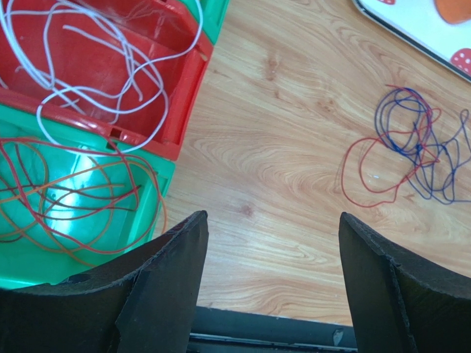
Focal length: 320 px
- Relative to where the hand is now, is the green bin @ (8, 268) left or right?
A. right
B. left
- B. left
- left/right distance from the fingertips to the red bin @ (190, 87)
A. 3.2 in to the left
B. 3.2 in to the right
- A. 3.2 in to the left
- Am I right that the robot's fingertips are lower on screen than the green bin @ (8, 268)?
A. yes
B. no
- B. no
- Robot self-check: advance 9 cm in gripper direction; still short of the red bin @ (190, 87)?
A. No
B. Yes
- B. Yes
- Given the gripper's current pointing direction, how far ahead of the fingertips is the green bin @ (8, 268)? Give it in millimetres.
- 14 mm
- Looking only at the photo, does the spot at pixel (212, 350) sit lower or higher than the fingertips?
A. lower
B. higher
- A. lower
